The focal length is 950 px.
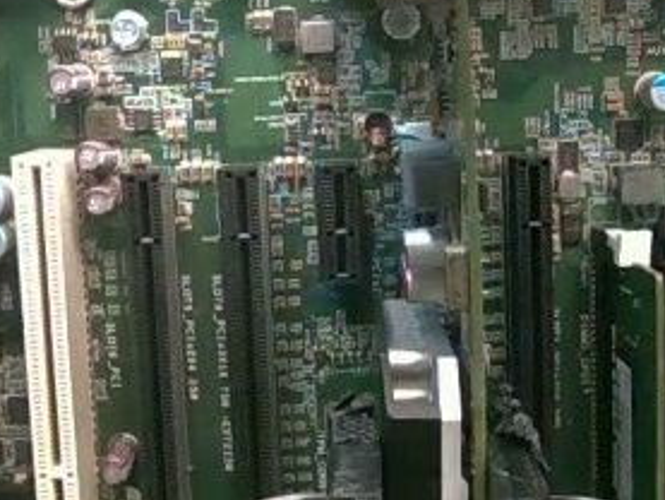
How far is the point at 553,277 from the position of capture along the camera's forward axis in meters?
0.207

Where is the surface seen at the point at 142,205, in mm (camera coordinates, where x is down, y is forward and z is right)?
(-10, 202, -40)

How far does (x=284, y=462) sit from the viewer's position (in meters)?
0.219

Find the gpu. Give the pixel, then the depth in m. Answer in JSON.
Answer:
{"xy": [423, 455], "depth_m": 0.136}

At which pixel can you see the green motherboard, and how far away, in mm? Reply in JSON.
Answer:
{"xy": [219, 114], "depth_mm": 205}

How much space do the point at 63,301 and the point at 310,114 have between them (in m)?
0.065

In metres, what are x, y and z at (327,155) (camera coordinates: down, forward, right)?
(-0.021, 0.206, -0.001)

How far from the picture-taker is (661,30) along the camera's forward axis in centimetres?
19.9

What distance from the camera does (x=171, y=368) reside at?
21.4cm

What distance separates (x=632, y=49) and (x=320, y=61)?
6.8 centimetres

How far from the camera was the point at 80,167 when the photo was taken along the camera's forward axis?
0.198 meters

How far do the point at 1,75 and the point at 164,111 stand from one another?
36 millimetres

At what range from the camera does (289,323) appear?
8.39 inches

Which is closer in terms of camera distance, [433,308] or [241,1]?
[433,308]

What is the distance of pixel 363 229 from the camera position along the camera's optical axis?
8.12 inches

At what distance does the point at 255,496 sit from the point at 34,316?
6.3cm

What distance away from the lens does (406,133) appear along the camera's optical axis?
0.641 ft

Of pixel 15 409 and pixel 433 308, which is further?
pixel 15 409
